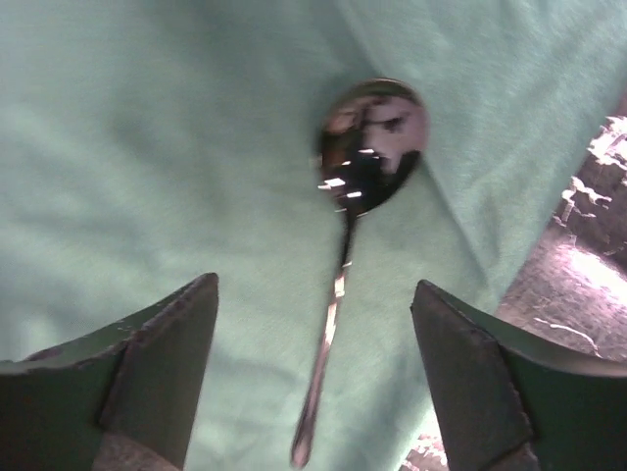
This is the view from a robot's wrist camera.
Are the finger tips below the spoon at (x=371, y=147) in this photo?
Yes
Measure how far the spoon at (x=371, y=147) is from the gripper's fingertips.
About 5.8 centimetres
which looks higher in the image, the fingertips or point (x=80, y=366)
The fingertips
